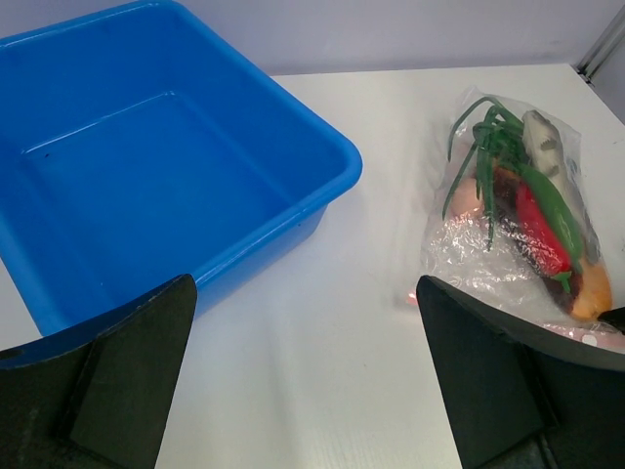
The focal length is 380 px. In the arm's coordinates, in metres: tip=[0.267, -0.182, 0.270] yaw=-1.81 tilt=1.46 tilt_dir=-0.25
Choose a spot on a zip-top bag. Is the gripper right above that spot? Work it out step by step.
Zip-top bag: at (463, 257)
Spot straight below the gripper: (282, 409)
Gap right in the image ~ 0.216 m
Gap up in the image ~ 0.182 m
Image right, in the arm's axes = (cos(yaw), sin(yaw)) = (cos(-1.81), sin(-1.81)) = (-0.237, -0.972)
Image up, in the arm's axes = (-sin(yaw), cos(yaw)) = (0.972, -0.237)
Move = gap right * image right + gap up * image up = 0.216 * (-0.237, -0.972) + 0.182 * (0.972, -0.237) = (0.126, -0.253) m
New position = tip + move = (0.267, -0.182) + (0.126, -0.253) = (0.393, -0.435) m
Distance to move = sqrt(0.126**2 + (-0.253)**2) = 0.283 m
Lined up (within 0.02 m)? 0.283 >= 0.02, so no
